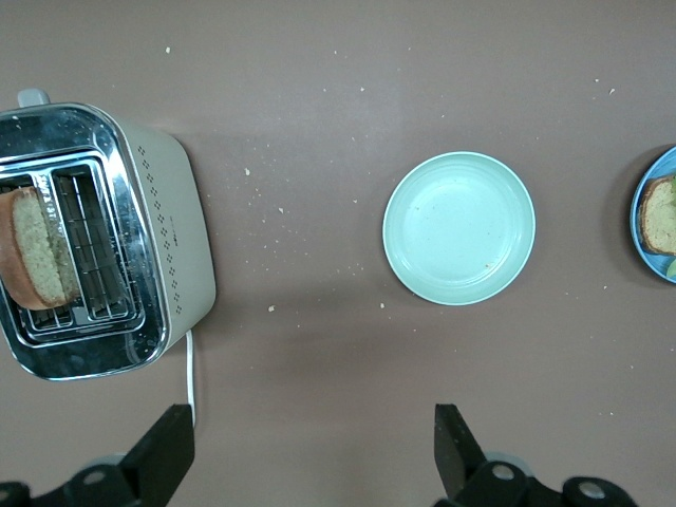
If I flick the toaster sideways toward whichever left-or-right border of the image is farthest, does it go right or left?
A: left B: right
B
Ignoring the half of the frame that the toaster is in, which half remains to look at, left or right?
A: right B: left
A
